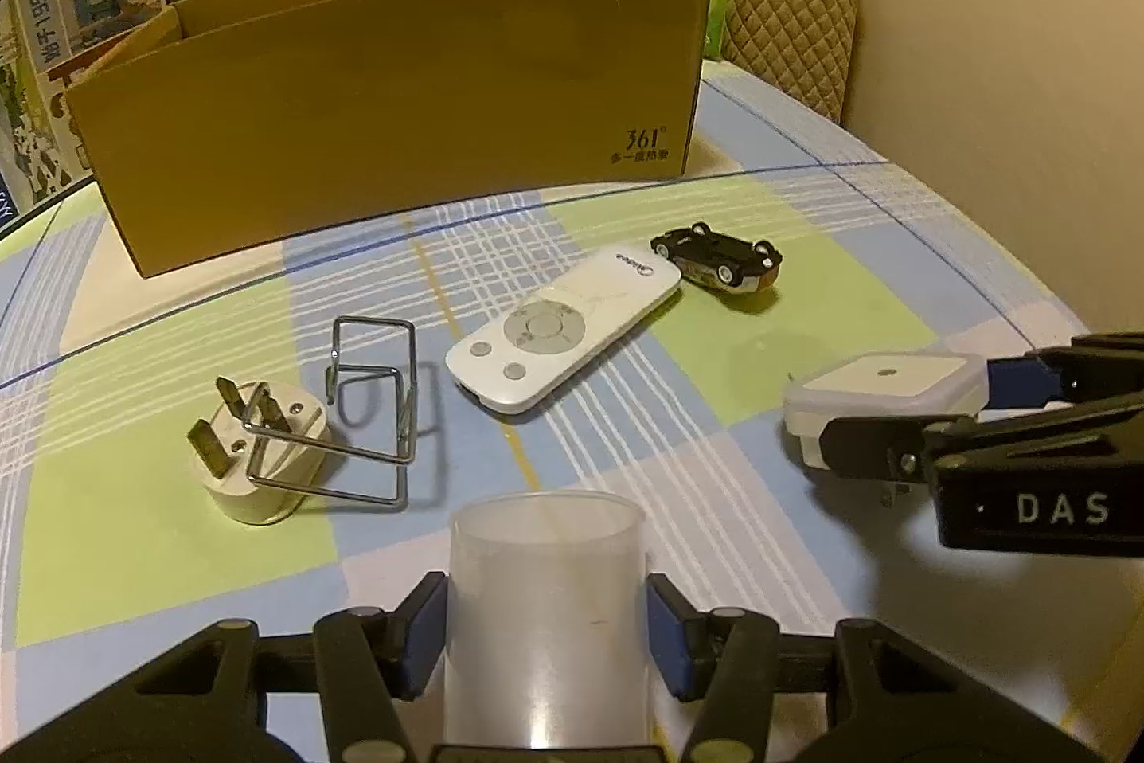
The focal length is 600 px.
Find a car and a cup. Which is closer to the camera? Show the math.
Car: pixel (720, 261), depth ~ 24.8 cm
Cup: pixel (548, 617), depth ~ 12.6 cm
Compare the depths: 12.6 < 24.8
Closer: cup
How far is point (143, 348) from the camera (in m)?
0.24
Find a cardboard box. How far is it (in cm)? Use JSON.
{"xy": [366, 85], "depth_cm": 23.5}
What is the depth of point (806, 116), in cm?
41.7
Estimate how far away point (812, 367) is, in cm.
23.6
